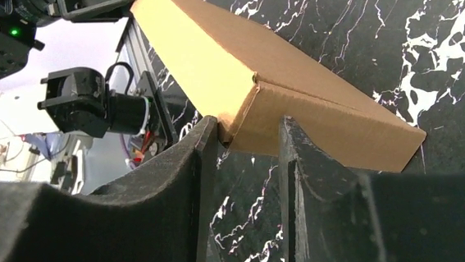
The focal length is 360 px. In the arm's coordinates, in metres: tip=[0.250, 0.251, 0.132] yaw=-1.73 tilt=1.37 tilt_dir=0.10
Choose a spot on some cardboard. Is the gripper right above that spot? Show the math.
Cardboard: pixel (250, 80)
Spot straight below the gripper: (380, 149)
Gap right in the picture ≈ 0.012 m (as if seen from straight overhead; perspective puts the point's pixel left of the landing spot)
Gap up in the picture ≈ 0.014 m
Picture right, in the arm's axes = (cos(yaw), sin(yaw)) = (cos(-1.73), sin(-1.73)) = (-0.159, -0.987)
Picture up, in the arm's axes = (-sin(yaw), cos(yaw)) = (0.987, -0.159)
Move = gap right · picture right + gap up · picture up = 0.012 · (-0.159, -0.987) + 0.014 · (0.987, -0.159) = (0.012, -0.014) m
Target = tip + move = (0.250, 0.251) + (0.012, -0.014) = (0.262, 0.237) m
Distance to move = √(0.012² + (-0.014)²) = 0.018 m
Lined up (within 0.02 m)? 0.018 < 0.02, so yes
